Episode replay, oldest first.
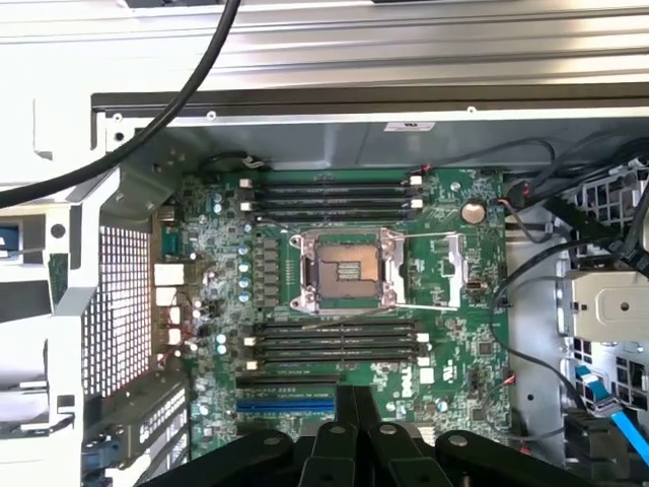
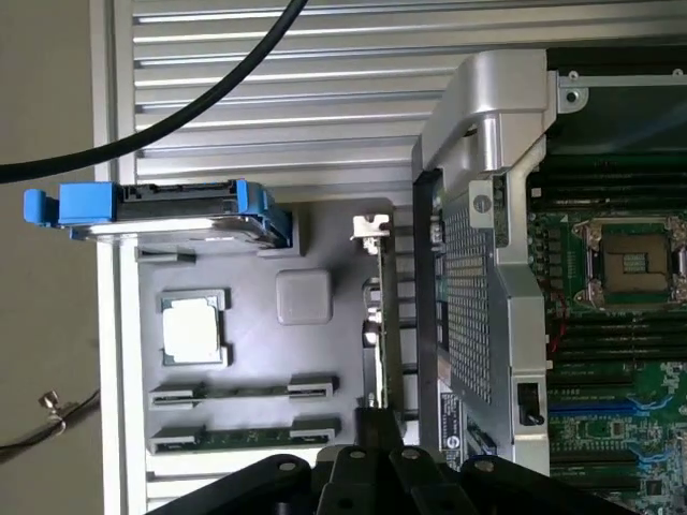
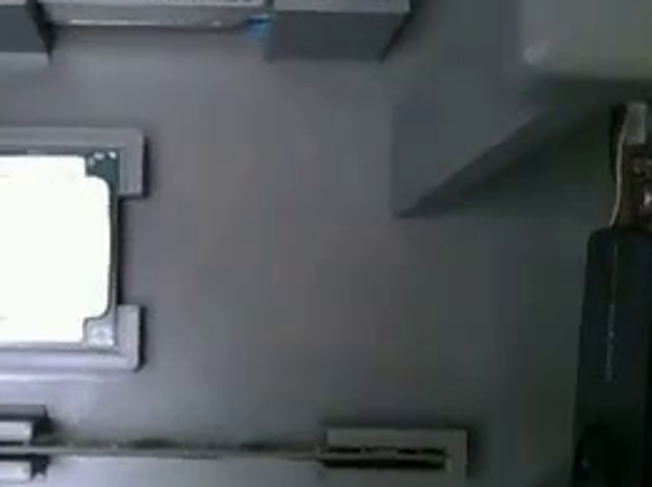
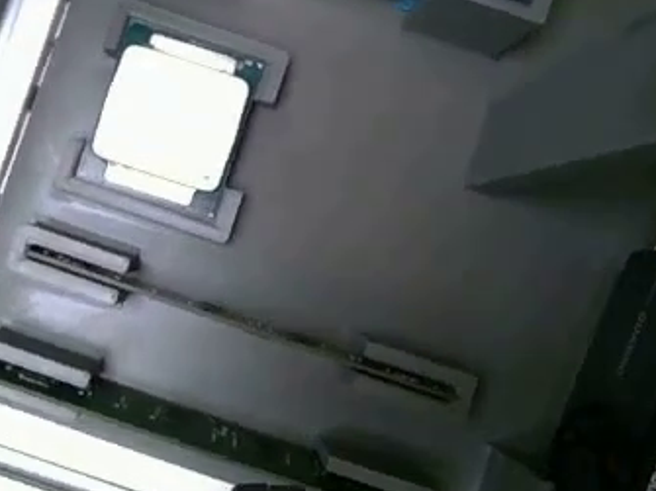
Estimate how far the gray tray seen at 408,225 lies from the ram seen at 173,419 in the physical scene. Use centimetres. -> 9.9
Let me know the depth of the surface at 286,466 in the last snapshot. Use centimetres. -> 23.8
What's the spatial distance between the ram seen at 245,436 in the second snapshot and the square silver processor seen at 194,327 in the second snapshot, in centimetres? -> 9.8
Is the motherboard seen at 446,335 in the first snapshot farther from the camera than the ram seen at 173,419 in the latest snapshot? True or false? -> True
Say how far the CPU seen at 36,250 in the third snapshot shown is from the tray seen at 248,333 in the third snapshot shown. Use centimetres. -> 6.2
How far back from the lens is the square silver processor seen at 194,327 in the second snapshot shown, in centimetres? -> 34.5
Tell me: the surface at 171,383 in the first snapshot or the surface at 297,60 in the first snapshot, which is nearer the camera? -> surface at 171,383 in the first snapshot
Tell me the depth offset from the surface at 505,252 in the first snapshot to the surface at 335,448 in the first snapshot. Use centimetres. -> -26.0
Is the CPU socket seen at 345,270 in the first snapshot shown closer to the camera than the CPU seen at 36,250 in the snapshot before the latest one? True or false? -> False
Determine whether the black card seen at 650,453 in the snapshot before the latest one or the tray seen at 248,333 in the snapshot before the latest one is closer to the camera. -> black card
